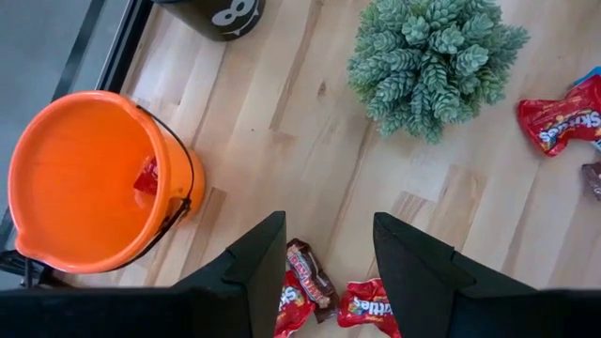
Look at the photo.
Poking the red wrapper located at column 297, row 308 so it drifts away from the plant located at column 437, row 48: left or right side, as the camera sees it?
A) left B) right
B) right
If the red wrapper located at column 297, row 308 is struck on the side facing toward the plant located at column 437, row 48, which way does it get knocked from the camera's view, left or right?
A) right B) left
B) left
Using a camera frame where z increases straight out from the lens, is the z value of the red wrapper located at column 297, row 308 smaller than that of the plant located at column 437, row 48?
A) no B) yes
A) no
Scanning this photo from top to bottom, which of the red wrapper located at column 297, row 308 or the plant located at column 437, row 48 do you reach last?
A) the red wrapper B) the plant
A) the red wrapper
